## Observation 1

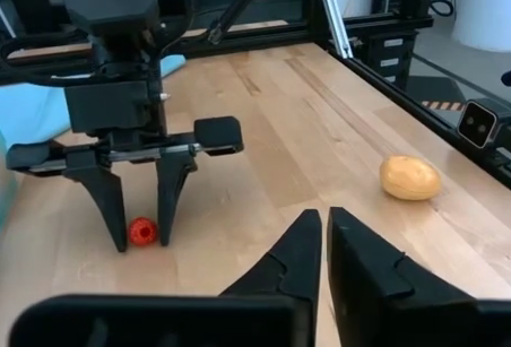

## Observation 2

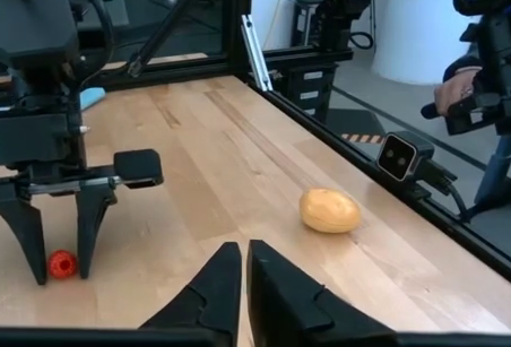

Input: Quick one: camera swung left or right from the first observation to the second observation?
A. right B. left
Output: A. right
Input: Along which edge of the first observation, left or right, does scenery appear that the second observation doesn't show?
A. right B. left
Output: B. left
